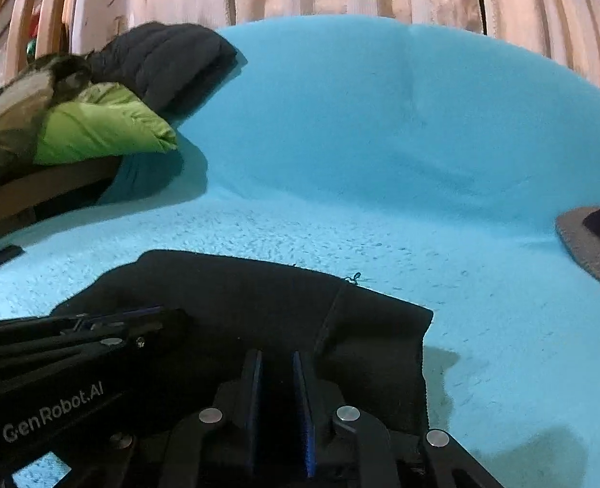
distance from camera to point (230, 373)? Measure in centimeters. 12cm
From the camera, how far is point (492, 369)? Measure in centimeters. 17cm
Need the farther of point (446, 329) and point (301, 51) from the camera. Point (301, 51)
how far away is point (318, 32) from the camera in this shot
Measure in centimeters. 55cm
